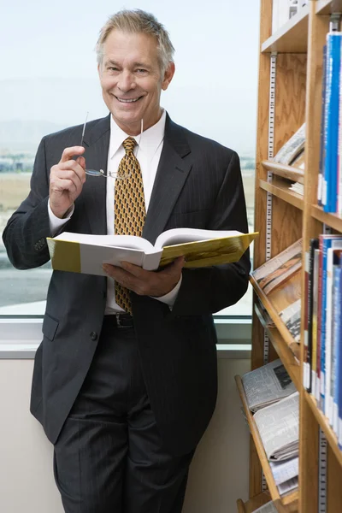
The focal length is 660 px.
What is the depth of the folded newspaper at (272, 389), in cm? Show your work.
Edges: (245, 395), (288, 374)
True span ≈ 14.7 cm
Apparent span = √((288 - 245)² + (395 - 374)²) = 48 px
Distance from the camera = focal length × true span / apparent span = 660 × 14.7 / 48 = 202.1 cm
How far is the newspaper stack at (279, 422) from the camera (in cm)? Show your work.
Edges: (279, 400), (279, 462)
True span ≈ 15.5 cm
Apparent span = 462 - 400 = 62 px
Distance from the camera = focal length × true span / apparent span = 660 × 15.5 / 62 = 165.0 cm
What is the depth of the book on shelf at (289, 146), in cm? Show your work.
Edges: (305, 124), (274, 161)
True span ≈ 12.9 cm
Apparent span = √((305 - 274)² + (161 - 124)²) = 48 px
Distance from the camera = focal length × true span / apparent span = 660 × 12.9 / 48 = 177.4 cm
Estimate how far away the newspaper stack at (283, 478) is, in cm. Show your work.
Edges: (283, 461), (283, 494)
True span ≈ 7.5 cm
Apparent span = 494 - 461 = 33 px
Distance from the camera = focal length × true span / apparent span = 660 × 7.5 / 33 = 150.0 cm
